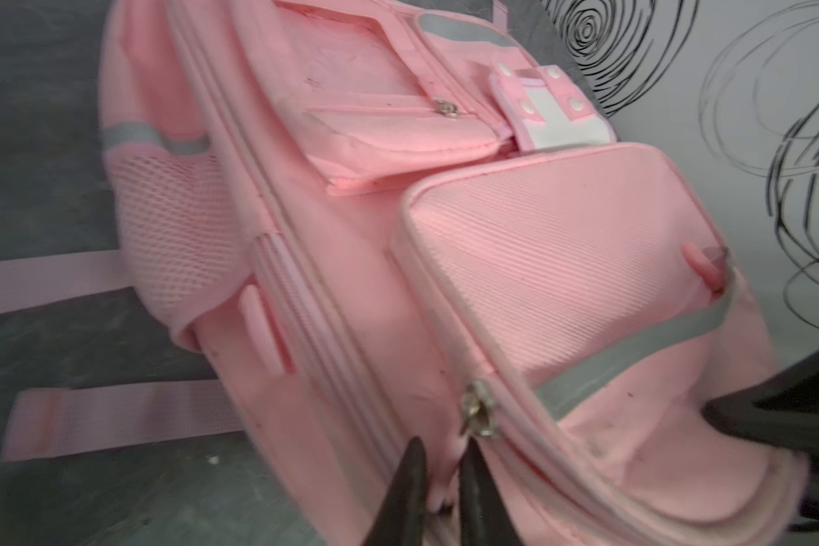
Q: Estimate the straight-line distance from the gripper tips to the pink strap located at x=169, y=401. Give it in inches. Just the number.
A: 5.9
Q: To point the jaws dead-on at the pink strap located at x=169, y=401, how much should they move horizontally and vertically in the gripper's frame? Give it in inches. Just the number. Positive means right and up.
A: (-5.3, -1.4)
